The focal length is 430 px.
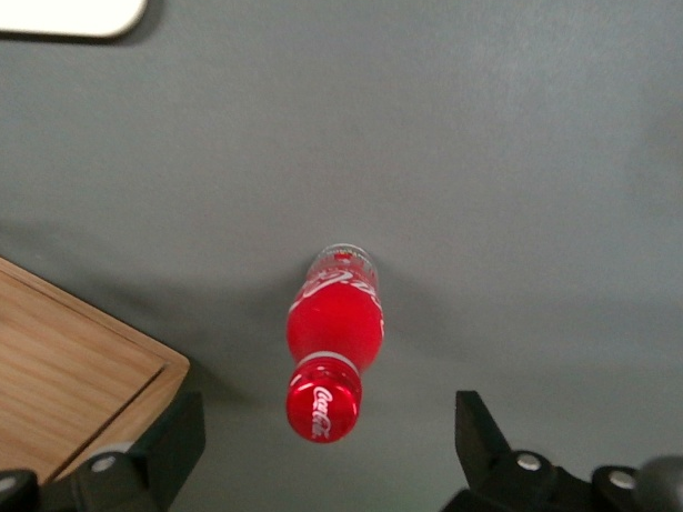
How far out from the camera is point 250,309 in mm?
343

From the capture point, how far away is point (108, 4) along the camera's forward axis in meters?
0.295

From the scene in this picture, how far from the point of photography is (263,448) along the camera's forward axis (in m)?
0.370

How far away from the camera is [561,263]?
1.081 feet

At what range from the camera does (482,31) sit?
0.968ft

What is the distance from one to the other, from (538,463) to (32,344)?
0.292 meters

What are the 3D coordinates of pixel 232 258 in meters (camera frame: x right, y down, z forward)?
(-0.084, 0.002, 0.335)

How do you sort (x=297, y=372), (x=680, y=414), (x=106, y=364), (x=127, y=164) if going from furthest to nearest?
(x=680, y=414) > (x=127, y=164) > (x=106, y=364) > (x=297, y=372)

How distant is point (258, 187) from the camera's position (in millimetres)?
323

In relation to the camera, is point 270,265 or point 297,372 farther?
point 270,265

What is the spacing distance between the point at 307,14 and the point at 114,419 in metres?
0.289

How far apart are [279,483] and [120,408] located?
177 millimetres

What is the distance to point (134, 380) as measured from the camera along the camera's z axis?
0.287 metres

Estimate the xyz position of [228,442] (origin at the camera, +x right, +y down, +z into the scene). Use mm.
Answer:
(-97, 161, 370)

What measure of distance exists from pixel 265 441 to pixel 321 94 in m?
0.287

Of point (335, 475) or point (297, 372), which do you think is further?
point (335, 475)

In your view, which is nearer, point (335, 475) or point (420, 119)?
point (420, 119)

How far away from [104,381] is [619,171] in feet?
1.270

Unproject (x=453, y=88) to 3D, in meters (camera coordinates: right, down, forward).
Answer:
(0.081, -0.121, 0.304)

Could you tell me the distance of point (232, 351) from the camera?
0.352 metres

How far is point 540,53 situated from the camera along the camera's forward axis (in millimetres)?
297

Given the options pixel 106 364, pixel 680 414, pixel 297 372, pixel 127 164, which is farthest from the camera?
pixel 680 414

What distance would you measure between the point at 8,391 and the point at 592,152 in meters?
0.400
